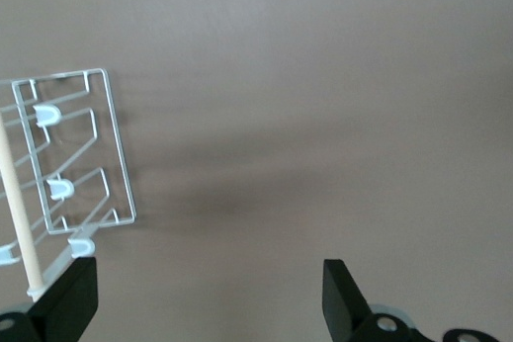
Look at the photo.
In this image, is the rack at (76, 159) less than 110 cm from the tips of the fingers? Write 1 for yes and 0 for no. 1
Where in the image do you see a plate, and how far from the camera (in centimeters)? The camera can't see the plate from here.
